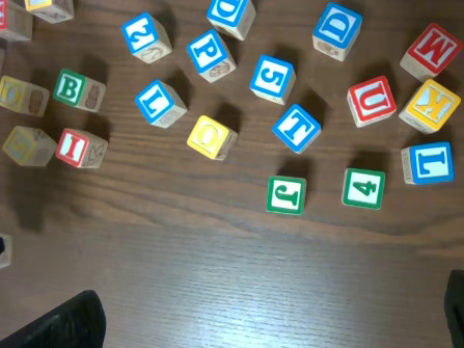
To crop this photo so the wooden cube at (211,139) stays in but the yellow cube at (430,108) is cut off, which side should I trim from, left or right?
Right.
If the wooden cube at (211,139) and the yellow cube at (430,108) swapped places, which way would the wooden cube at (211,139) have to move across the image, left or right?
Right.
